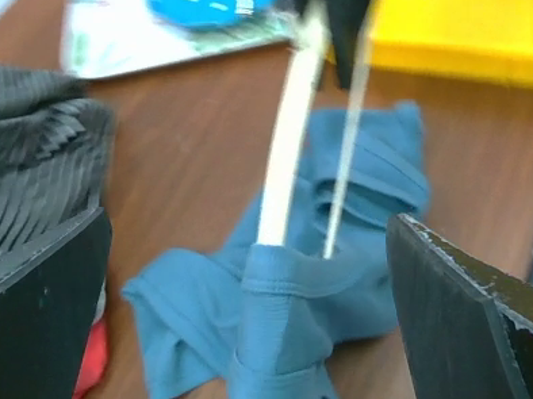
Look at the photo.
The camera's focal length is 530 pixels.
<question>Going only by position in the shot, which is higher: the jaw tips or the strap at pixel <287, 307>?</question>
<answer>the jaw tips</answer>
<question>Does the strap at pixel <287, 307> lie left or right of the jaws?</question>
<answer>right</answer>
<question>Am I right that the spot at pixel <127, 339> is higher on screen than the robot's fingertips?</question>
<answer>no</answer>
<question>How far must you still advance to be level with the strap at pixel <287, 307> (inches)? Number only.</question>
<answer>0.4</answer>
